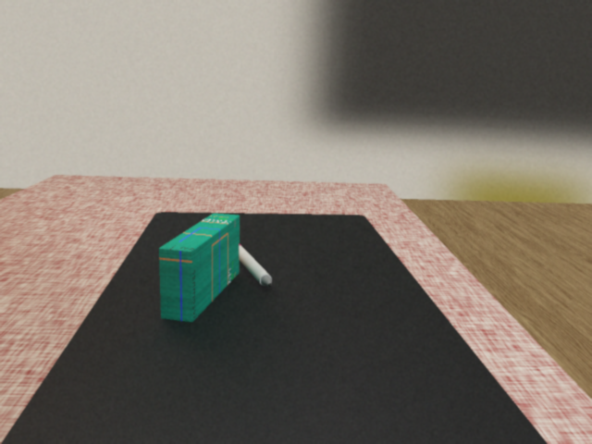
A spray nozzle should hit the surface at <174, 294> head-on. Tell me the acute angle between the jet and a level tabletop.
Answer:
0 deg.
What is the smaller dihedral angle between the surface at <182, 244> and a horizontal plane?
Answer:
1 deg.
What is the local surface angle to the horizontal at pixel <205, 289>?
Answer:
90 deg.
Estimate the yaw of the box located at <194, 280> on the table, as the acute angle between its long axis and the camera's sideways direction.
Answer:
78 deg.
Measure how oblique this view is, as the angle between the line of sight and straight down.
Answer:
76 deg.
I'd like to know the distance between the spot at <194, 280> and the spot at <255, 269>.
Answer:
3.7 inches.
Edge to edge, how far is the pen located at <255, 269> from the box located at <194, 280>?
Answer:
0.3 inches.
